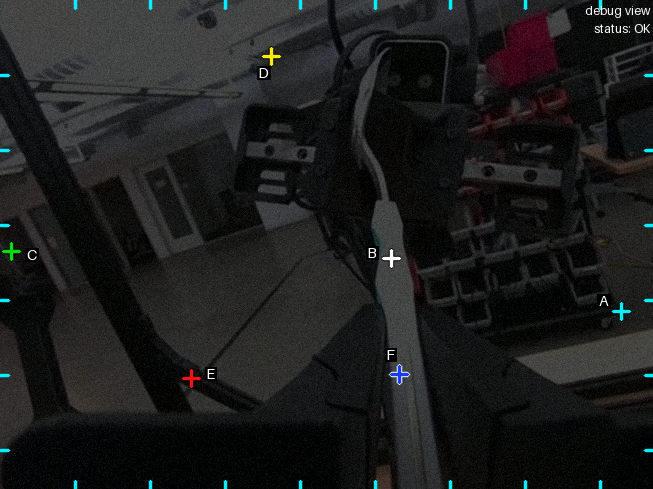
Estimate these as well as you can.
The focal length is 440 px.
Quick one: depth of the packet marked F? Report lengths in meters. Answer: 0.09
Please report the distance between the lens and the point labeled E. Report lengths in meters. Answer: 0.62
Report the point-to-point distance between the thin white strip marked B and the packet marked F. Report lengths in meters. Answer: 0.03
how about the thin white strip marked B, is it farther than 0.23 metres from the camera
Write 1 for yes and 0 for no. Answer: 0
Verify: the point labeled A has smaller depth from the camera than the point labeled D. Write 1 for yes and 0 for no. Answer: 1
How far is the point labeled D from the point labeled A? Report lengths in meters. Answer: 4.67
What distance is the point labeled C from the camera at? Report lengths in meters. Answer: 5.26
